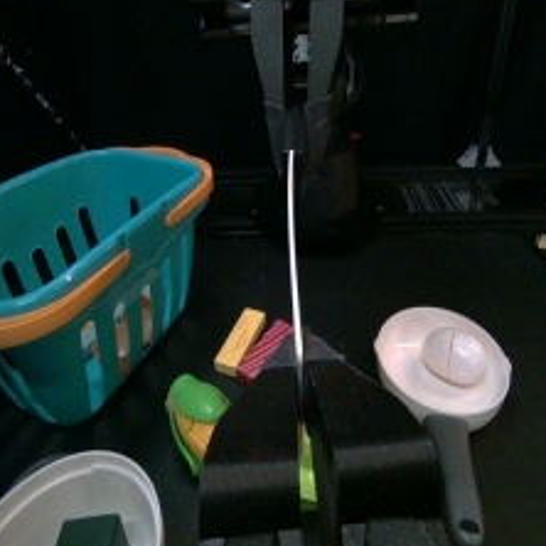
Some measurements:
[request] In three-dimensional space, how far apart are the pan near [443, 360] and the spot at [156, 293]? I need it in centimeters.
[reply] around 27.3cm
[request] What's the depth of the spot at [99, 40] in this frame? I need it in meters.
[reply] around 0.687m
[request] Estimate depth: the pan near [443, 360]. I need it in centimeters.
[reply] around 33.9cm
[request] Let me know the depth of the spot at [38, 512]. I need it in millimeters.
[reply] around 248mm
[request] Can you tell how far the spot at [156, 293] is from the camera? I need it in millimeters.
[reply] around 378mm
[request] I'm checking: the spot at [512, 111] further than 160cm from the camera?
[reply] no
